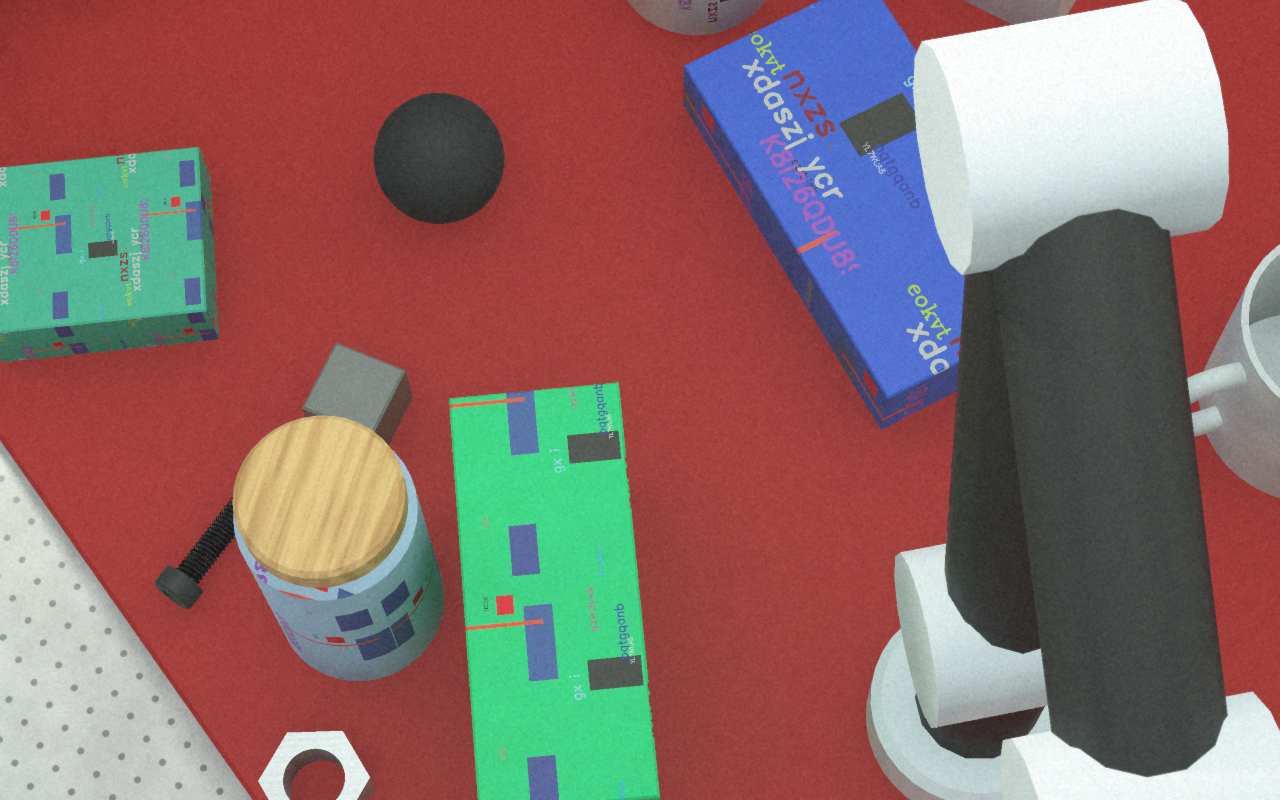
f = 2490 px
the ball at 439,158 camera range (mm)	1052
the cube at 360,391 camera range (mm)	1036
the jar at 339,547 camera range (mm)	899
the mug at 1245,384 camera range (mm)	991
the point at 1168,213 camera range (mm)	657
the point at 777,247 camera range (mm)	1080
